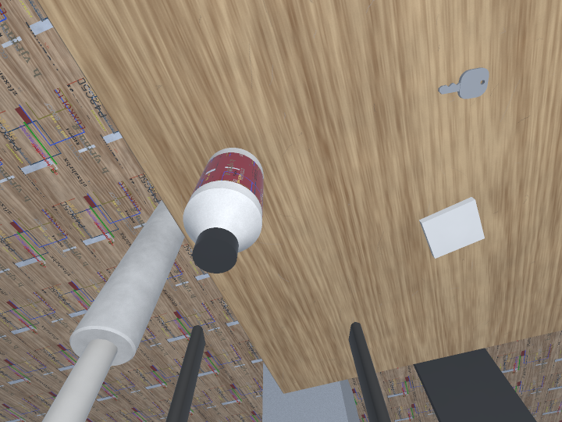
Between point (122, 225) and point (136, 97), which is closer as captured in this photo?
point (136, 97)

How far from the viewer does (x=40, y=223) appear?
4.495 feet

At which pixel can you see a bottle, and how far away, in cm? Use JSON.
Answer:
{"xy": [225, 209], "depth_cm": 21.1}

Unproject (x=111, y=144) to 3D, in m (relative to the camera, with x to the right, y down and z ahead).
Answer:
(-0.693, -0.269, 1.197)

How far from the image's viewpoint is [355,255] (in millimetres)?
378

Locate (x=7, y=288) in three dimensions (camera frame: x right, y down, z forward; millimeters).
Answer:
(-1455, 413, 1561)

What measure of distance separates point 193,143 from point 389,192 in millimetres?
219

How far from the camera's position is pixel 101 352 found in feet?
1.301

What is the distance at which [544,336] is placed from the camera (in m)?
1.942

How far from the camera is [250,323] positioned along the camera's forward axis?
0.435m

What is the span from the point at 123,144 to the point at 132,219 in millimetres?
363

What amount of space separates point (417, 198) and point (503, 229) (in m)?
0.128

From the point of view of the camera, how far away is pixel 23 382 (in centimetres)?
198.1

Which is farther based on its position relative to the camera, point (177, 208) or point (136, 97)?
point (177, 208)

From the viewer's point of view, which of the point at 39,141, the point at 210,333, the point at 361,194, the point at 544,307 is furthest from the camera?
the point at 210,333

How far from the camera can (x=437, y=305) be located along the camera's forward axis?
1.413 ft

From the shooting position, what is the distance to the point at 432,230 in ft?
1.162

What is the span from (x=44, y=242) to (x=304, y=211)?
1.605 metres

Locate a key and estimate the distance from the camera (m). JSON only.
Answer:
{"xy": [468, 84], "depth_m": 0.275}

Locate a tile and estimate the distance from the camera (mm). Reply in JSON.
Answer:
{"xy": [453, 227], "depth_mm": 353}
